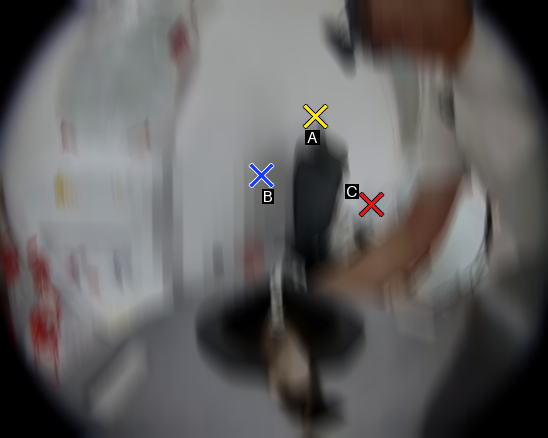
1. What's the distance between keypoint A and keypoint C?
34.6 in
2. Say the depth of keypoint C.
39.2 in
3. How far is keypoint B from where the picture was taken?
22.1 in
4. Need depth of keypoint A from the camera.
21.6 in
